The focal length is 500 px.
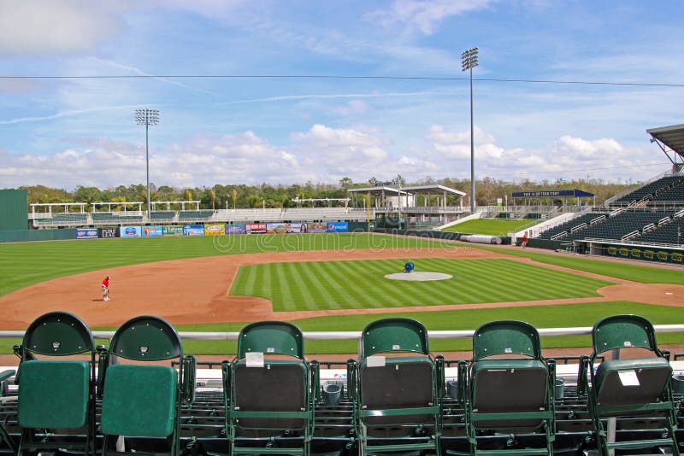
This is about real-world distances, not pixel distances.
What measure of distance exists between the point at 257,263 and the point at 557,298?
77.0 ft

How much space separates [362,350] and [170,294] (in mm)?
23424

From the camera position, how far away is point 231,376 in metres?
3.88

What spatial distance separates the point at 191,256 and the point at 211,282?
16.8m

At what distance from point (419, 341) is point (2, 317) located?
71.2ft

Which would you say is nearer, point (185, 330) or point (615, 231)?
point (185, 330)

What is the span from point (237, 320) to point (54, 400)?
15.7 m

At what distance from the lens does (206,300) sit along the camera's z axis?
78.7 feet

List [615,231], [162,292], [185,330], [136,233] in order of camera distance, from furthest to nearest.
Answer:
[136,233]
[615,231]
[162,292]
[185,330]

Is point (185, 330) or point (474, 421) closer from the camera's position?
point (474, 421)

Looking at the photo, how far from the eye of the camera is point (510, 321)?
417cm

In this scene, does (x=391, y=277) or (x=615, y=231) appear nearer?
(x=391, y=277)

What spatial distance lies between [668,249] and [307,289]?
25.8 metres

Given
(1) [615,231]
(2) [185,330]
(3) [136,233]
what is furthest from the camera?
(3) [136,233]

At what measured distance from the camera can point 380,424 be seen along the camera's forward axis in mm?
3799

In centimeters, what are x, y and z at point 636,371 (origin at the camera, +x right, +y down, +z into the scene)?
(227, 111, 383)

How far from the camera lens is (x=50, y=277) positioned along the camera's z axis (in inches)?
1251

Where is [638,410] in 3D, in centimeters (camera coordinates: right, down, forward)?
(230, 142, 387)

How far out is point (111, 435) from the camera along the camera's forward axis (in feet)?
13.5

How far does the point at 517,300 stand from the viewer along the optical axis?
73.2 feet

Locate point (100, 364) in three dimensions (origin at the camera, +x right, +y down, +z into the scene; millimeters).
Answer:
(-2010, 1135, 4145)

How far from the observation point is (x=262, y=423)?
3877 mm

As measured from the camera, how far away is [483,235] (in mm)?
57656
